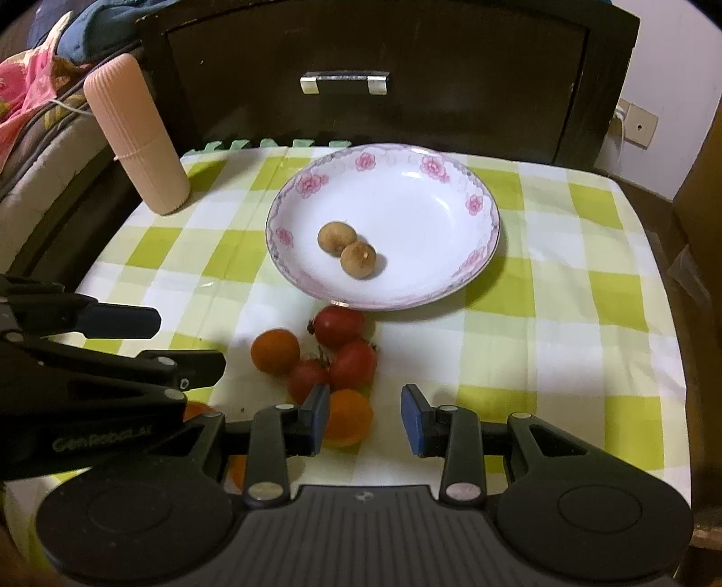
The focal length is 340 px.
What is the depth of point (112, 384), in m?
0.082
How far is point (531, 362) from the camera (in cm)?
21.1
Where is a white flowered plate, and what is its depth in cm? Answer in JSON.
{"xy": [427, 215], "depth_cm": 27.6}
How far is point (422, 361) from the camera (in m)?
0.221
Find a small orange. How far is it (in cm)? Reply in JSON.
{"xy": [352, 414], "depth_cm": 18.3}
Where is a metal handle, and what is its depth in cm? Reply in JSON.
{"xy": [374, 80], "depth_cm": 26.4}
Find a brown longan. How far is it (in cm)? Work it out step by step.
Location: (334, 235)
Edges: (322, 249), (349, 225)
Apparent size = sqrt((349 - 322)^2 + (249 - 225)^2) = 36 px
Physical size: about 2.7 cm
Depth = focal length * physical size / apparent size = 340 * 2.7 / 36 = 25.5 cm
